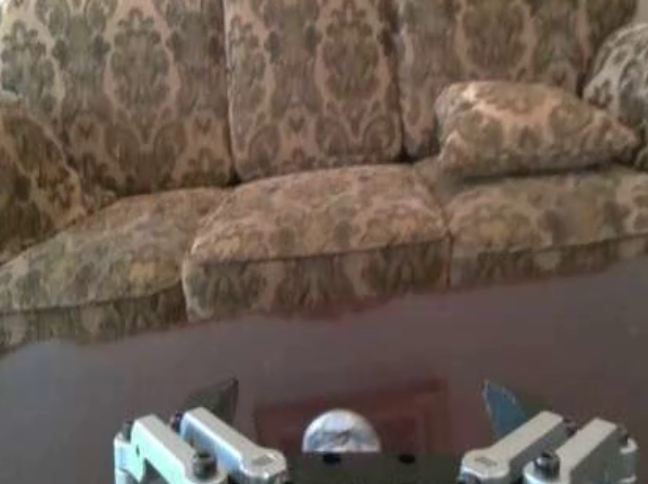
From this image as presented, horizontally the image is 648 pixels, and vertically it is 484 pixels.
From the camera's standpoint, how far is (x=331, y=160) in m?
1.561

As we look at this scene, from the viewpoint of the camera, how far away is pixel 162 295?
107.4 centimetres

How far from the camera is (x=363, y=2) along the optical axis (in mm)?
1561

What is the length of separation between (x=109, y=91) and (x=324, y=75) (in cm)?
67.3

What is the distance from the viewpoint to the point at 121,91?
1.593 m

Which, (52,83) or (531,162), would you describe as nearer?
(531,162)

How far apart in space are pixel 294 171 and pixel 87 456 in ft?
3.660

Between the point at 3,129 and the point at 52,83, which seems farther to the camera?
the point at 52,83

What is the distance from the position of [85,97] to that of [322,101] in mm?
741

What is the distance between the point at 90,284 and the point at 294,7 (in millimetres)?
876

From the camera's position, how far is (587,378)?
0.502 metres

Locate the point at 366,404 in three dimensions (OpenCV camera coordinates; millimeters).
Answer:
(42, 123, 515)

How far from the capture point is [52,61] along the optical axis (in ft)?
5.224

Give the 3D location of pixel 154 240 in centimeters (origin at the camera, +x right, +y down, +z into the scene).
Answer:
(-39.1, -0.3, 118.3)

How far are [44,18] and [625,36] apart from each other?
1758 mm

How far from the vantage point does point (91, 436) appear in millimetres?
534

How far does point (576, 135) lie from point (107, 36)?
136.2 centimetres

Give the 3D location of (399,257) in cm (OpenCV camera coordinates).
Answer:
(15.1, 2.3, 102.9)

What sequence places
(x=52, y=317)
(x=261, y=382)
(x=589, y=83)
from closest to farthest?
(x=261, y=382) → (x=52, y=317) → (x=589, y=83)

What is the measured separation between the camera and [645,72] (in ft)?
4.178

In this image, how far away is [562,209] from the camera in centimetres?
105.2

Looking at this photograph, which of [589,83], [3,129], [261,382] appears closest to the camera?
[261,382]

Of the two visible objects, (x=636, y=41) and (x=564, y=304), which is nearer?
(x=564, y=304)
